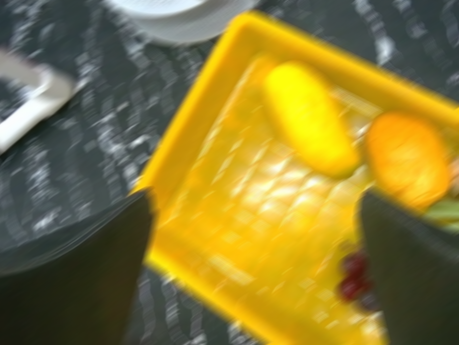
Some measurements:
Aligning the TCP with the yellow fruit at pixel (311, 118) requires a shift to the right.
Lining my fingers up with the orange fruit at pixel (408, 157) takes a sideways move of thirteen centimetres right.
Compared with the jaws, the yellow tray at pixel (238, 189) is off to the left.
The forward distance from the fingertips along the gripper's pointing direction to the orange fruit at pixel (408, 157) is ten centimetres.
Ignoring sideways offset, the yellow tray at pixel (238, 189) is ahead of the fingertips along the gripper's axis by thirteen centimetres.
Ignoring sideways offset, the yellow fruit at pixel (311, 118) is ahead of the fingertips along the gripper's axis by fourteen centimetres.
